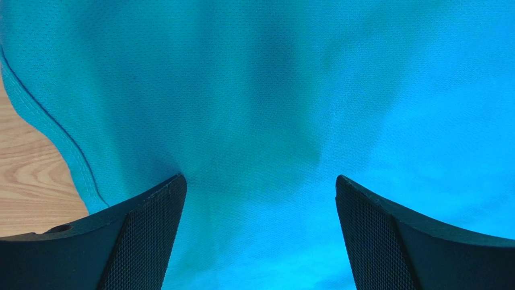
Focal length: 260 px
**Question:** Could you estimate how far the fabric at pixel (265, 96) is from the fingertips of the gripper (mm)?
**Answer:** around 48 mm

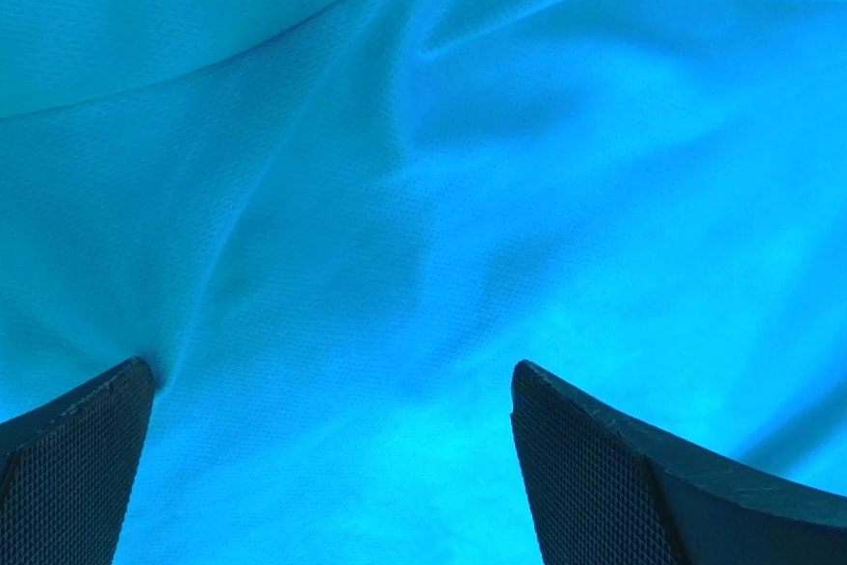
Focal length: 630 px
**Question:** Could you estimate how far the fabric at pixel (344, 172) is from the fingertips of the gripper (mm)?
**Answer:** around 49 mm

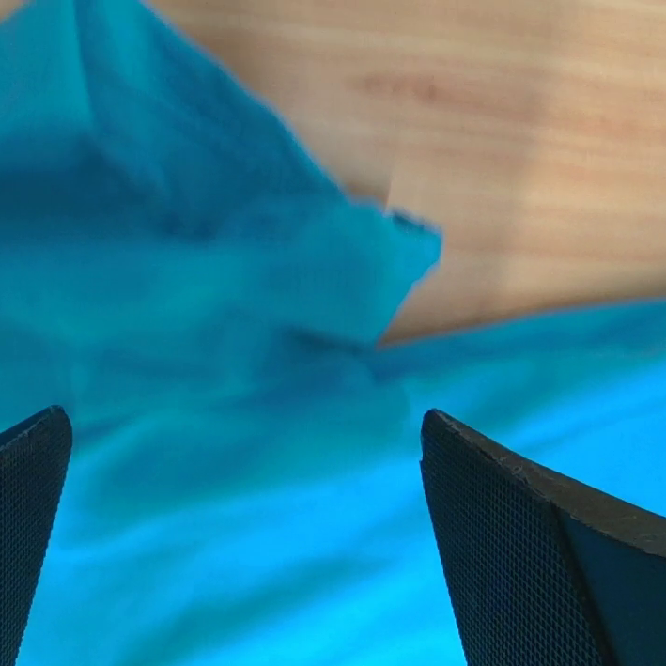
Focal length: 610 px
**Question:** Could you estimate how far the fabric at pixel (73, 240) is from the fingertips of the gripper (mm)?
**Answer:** around 61 mm

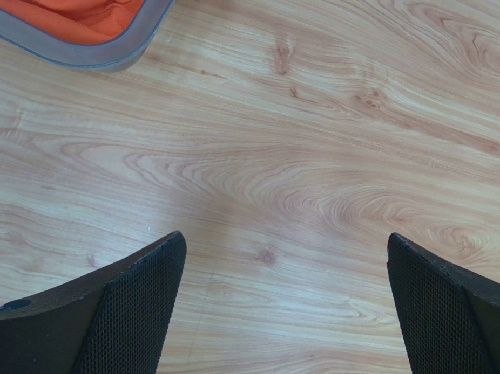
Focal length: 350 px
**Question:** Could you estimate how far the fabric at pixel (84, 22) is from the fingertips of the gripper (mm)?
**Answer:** around 212 mm

